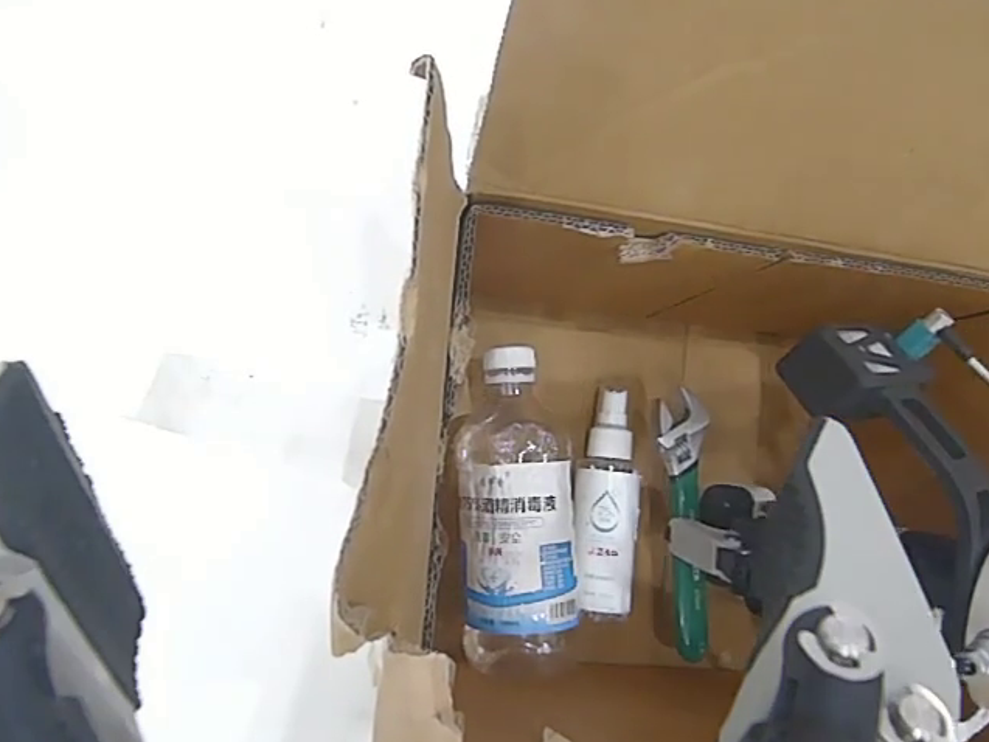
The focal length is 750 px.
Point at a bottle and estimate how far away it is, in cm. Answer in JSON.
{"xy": [513, 464], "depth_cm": 39.6}
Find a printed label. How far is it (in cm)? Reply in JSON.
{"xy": [520, 584], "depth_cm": 39.0}
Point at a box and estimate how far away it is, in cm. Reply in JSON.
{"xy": [747, 128], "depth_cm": 28.7}
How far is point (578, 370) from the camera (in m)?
0.473
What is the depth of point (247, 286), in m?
0.450
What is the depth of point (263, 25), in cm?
46.2
